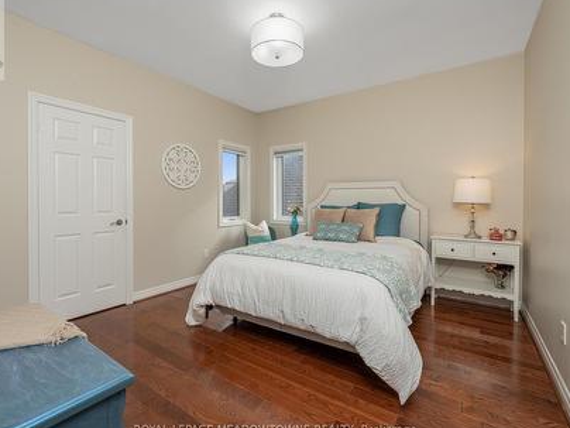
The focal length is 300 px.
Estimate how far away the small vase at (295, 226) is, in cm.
447.3
